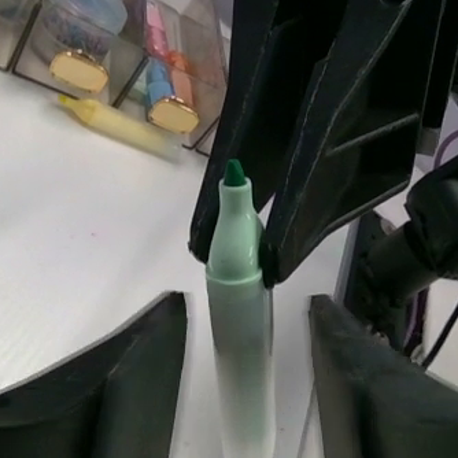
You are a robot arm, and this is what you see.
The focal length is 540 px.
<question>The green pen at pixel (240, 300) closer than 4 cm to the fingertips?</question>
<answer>yes</answer>
